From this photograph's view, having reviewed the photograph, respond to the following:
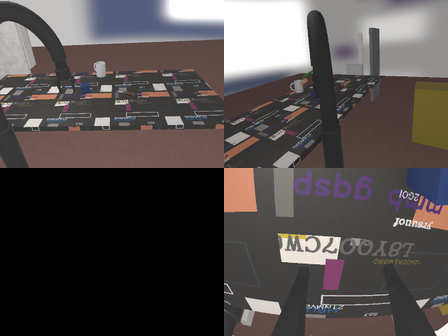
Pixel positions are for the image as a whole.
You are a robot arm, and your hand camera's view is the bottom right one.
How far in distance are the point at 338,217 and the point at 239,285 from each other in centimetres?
20.1

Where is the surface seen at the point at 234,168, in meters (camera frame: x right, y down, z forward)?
(-0.097, -0.079, 0.101)

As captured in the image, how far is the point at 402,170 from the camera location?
4.56 inches

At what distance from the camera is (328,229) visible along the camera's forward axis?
15.4 centimetres

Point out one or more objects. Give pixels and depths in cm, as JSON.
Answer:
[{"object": "cube", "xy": [442, 171], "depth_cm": 7.1}]

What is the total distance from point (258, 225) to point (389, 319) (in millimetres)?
2905

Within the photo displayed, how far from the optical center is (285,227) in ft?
0.487

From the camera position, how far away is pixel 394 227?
6.16 inches

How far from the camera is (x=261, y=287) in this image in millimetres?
212

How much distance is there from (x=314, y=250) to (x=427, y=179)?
13.7 centimetres

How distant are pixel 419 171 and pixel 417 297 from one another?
25.7cm

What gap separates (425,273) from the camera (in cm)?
21.7

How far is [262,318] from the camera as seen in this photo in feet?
7.296

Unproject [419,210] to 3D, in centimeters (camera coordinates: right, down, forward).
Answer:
(9.4, -4.6, 14.3)

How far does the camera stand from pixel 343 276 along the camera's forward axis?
20.2 centimetres
